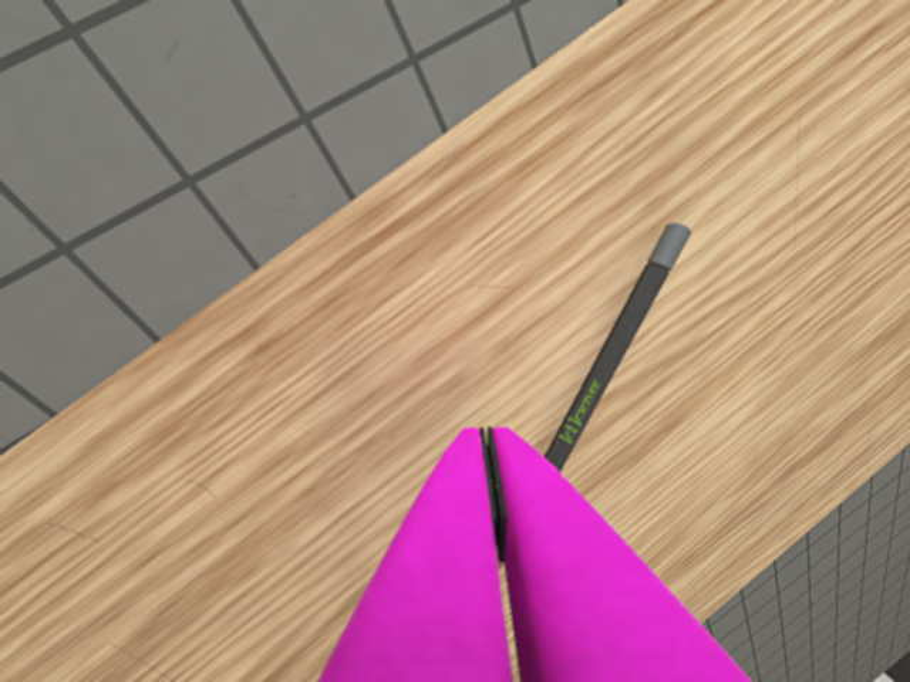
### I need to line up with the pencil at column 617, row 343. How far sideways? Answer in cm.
4.5 cm to the right

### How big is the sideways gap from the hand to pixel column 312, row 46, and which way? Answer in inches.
1.5 in to the left

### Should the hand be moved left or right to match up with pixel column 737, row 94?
right

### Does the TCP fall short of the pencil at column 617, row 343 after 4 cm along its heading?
no

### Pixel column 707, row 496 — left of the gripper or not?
no

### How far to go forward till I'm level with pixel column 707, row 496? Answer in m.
about 0.048 m

